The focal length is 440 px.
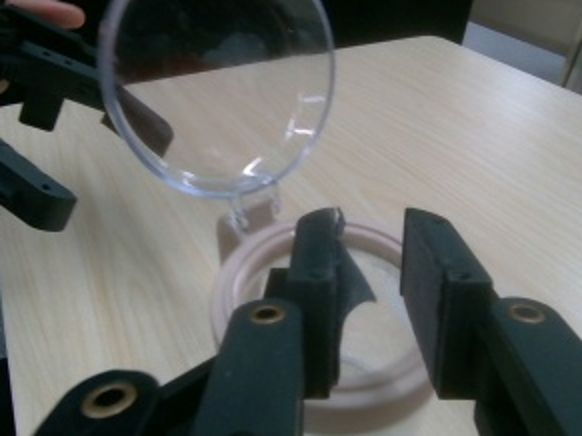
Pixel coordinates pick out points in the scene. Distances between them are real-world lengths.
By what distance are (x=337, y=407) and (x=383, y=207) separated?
9.07 inches

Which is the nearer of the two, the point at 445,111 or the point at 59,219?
the point at 59,219

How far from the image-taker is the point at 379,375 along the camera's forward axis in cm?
11.4

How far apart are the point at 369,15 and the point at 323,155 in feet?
2.74

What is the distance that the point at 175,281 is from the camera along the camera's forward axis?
0.887 ft

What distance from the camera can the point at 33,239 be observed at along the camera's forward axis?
302mm

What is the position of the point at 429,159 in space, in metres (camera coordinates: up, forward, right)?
(0.053, 0.376, 0.123)

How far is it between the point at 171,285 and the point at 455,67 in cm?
46.6

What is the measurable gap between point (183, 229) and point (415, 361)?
22.0 centimetres

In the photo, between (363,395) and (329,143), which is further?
(329,143)

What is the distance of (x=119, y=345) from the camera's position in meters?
0.24

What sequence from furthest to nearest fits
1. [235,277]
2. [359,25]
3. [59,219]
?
1. [359,25]
2. [59,219]
3. [235,277]

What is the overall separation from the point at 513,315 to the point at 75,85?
0.25 meters

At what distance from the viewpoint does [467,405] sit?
7.98 inches

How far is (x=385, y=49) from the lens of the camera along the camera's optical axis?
59.7 centimetres

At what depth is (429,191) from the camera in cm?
33.9

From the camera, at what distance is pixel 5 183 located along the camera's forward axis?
0.618ft

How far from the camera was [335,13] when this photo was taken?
101.4cm

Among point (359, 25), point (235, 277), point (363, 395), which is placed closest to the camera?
point (363, 395)

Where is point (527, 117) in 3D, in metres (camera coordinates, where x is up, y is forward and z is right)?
(0.108, 0.441, 0.252)

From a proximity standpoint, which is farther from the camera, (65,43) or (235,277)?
(65,43)

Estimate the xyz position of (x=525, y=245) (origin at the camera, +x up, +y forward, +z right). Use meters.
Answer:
(-0.019, 0.290, 0.164)

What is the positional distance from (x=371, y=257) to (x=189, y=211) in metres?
0.19
